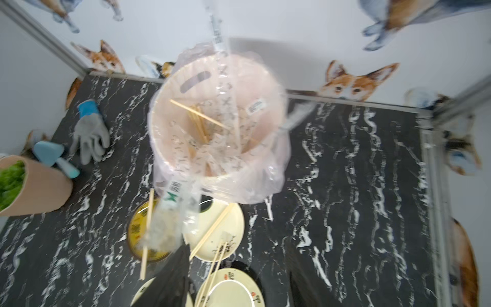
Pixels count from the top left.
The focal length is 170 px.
### How far are the gripper fingertips from the cream ceramic plate at (x=231, y=225)? Reply in plain English.
The Euclidean distance from the gripper fingertips to the cream ceramic plate at (x=231, y=225) is 34.6 cm.

